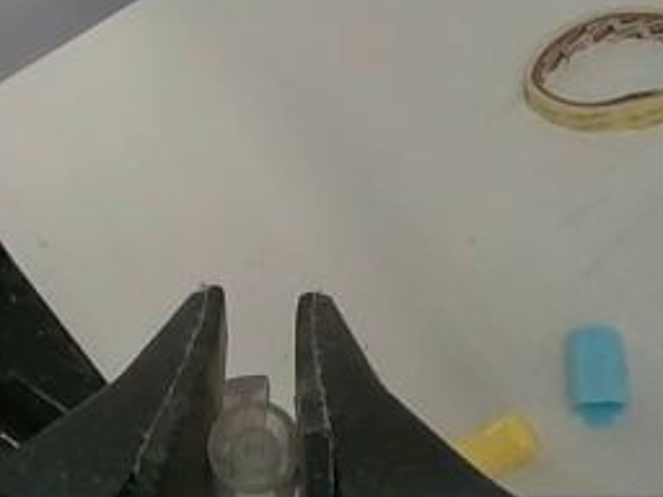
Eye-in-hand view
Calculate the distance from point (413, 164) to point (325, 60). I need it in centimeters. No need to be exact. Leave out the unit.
11
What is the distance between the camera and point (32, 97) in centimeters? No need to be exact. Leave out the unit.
70
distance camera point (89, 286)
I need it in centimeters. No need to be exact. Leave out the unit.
60
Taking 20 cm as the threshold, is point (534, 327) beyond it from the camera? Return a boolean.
true
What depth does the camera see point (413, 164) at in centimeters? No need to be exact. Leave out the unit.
58
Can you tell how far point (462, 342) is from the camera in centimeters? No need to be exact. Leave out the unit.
52
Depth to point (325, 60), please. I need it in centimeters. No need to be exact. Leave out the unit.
64
